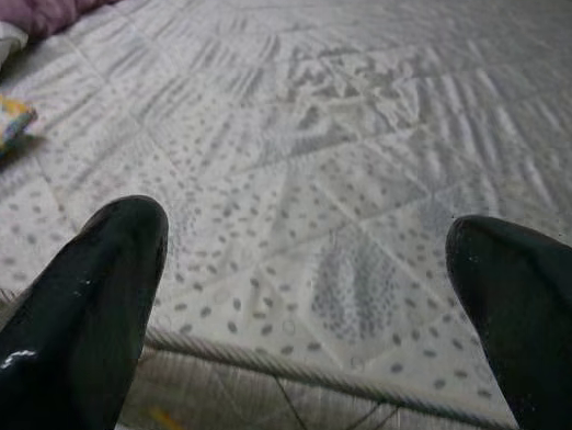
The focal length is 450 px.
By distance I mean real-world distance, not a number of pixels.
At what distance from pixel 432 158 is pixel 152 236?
426 millimetres

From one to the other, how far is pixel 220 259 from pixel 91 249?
0.816 ft

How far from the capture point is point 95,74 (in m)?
0.48

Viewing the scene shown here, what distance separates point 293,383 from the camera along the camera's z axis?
266 mm

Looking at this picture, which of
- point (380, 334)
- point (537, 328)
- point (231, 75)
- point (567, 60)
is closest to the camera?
point (537, 328)

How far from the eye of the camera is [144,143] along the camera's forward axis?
40.6 cm

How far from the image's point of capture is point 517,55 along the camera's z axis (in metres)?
0.78

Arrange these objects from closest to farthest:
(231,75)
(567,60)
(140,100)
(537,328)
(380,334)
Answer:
(537,328)
(380,334)
(140,100)
(231,75)
(567,60)

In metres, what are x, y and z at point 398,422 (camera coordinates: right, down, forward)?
(0.066, 0.122, 0.264)

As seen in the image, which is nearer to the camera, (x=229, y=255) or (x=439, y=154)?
(x=229, y=255)

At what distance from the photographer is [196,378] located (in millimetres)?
264

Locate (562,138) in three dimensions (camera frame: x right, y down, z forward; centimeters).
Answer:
(35.3, -9.7, 56.5)

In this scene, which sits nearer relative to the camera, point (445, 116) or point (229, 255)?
point (229, 255)

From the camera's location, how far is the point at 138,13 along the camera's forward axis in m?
0.63

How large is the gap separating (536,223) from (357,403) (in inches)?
10.50

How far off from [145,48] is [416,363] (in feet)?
1.56

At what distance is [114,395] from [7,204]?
0.31 m

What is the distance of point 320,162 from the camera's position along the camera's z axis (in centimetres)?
42.8

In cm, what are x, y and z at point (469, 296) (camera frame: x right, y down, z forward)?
(3.8, 1.7, 9.3)

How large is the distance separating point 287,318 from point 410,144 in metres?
0.28

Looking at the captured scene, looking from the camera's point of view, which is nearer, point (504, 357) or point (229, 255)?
point (504, 357)

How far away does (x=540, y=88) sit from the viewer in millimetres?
685

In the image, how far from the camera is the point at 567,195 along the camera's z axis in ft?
1.52
